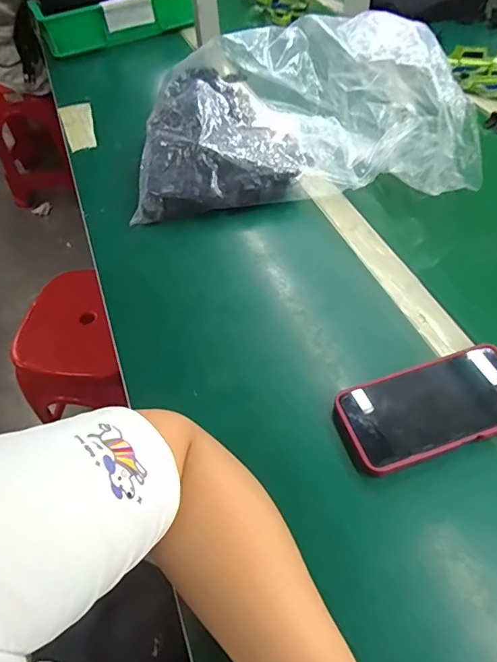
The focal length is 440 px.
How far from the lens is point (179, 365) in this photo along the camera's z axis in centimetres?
46.3

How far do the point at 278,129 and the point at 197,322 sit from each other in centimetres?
35.4

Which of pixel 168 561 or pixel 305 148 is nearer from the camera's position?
pixel 168 561

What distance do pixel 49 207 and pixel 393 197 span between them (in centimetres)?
163.6

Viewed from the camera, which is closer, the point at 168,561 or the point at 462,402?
the point at 168,561

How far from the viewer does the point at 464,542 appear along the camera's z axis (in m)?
0.342

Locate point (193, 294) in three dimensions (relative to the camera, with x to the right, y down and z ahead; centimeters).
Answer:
(-6.5, -4.3, 51.9)

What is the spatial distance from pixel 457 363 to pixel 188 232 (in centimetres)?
35.7

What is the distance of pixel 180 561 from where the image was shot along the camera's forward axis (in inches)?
11.40

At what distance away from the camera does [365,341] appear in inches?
17.97

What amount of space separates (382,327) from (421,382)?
0.079 metres

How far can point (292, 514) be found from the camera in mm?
370

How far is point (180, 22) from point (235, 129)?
0.531 metres

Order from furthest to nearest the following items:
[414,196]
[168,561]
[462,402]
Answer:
[414,196]
[462,402]
[168,561]

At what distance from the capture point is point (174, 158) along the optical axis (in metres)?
0.598

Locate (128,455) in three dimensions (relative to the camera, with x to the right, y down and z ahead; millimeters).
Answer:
(-70, 73, 260)

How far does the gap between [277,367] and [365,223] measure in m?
0.235

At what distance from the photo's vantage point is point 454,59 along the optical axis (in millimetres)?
753

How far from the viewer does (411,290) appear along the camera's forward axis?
0.492 metres

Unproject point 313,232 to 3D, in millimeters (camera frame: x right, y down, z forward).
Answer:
(82, -124, 560)

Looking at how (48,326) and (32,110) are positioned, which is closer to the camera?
(48,326)

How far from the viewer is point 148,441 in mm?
281

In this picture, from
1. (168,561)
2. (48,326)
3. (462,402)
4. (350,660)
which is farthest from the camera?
(48,326)
